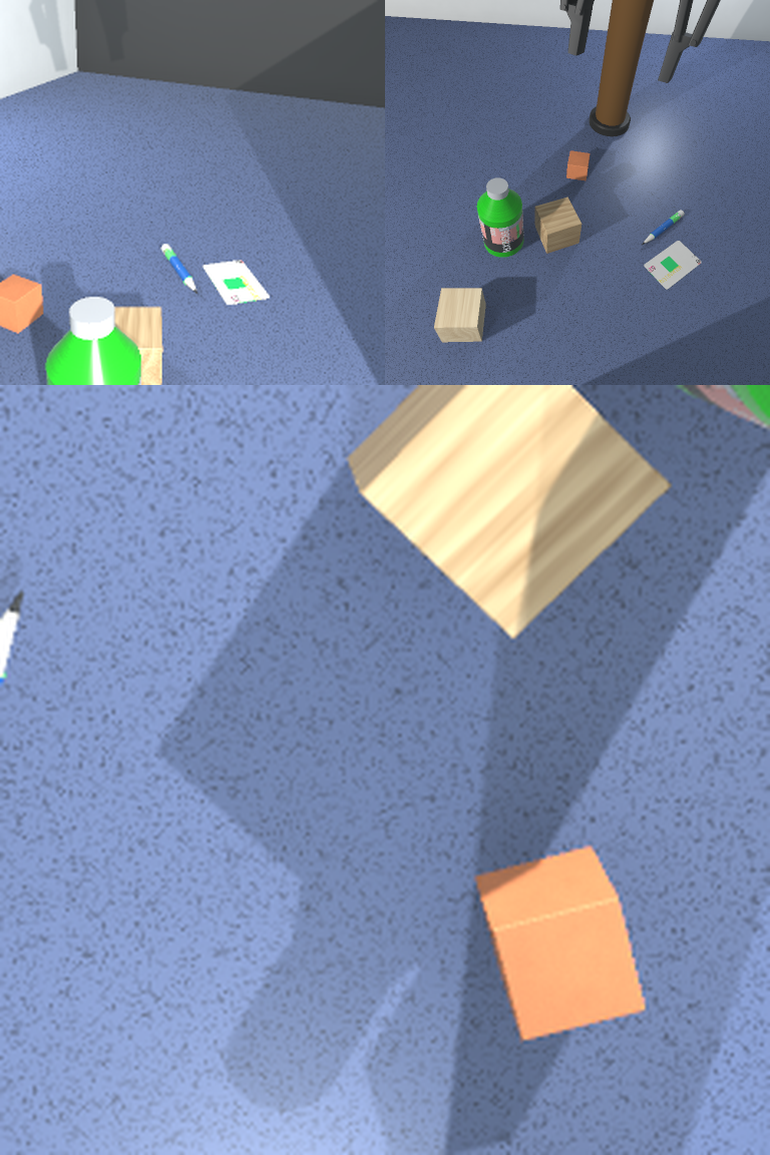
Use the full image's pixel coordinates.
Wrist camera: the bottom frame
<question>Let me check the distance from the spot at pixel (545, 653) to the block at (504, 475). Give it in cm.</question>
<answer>About 9.1 centimetres apart.</answer>
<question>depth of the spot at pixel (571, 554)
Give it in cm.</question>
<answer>Maybe 41.2 centimetres.</answer>
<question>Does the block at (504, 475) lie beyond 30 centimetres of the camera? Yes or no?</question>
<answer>Yes</answer>
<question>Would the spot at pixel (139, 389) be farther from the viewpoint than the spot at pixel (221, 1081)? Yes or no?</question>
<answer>No</answer>
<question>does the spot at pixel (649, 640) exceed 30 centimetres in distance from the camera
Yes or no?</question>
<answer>Yes</answer>
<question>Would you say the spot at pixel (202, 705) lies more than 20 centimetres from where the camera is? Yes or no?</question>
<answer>Yes</answer>
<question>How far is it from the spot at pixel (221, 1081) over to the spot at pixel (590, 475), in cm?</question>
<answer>24.2 centimetres or so.</answer>
